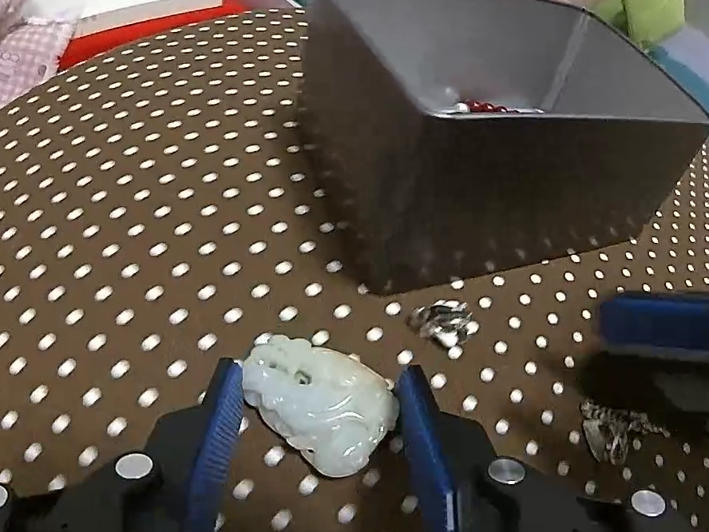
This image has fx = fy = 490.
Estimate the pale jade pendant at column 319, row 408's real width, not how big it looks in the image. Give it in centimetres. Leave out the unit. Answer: 2.8
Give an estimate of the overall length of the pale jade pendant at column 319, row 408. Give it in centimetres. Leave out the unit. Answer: 4.2
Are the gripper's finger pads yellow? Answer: No, the gripper's finger pads are blue.
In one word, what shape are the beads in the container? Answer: Round
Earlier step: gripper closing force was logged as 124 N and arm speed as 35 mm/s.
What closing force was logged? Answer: 124 N
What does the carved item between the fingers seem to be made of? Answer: Pale jade or similar stone
